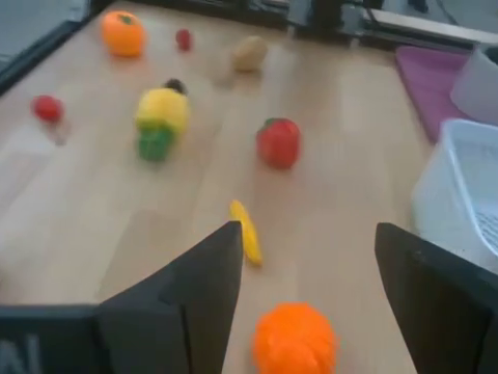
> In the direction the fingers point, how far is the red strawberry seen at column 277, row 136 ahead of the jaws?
22.6 cm
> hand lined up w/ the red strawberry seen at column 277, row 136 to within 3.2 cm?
yes
